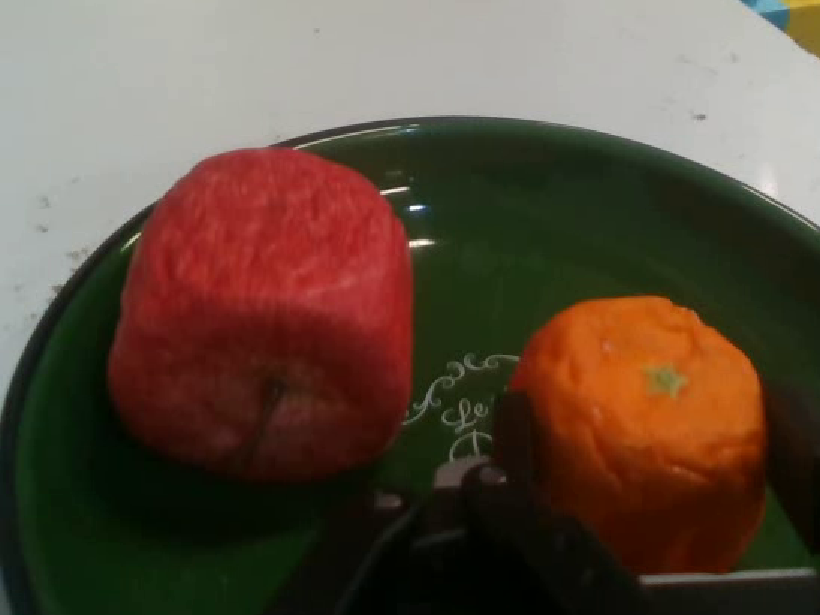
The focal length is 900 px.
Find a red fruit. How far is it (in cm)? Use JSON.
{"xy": [261, 356], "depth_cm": 18.3}
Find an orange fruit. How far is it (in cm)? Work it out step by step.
Location: (647, 398)
Endpoints: (539, 438), (765, 431)
Size in pixels = √((765 − 539)² + (438 − 431)²) = 226 px
True size ≈ 4.1 cm
Depth = focal length × true size ÷ size in pixels = 900 × 4.1 ÷ 226 = 16.3 cm
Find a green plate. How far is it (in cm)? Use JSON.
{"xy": [533, 219], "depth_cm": 28.9}
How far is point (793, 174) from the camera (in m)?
0.35
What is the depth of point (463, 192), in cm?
28.8
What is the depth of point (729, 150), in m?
0.35
